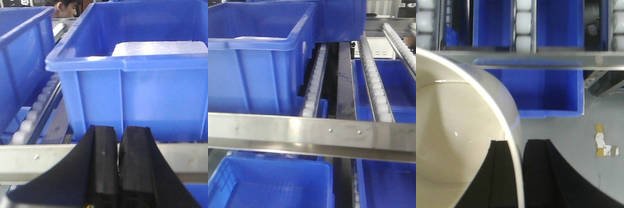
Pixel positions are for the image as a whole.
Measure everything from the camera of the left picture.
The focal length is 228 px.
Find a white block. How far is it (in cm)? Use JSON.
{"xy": [160, 48], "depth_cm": 60.0}
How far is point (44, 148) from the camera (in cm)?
39.0
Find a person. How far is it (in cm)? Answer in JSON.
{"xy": [65, 1], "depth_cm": 155.4}
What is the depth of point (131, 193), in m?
0.08
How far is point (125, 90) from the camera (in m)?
0.37
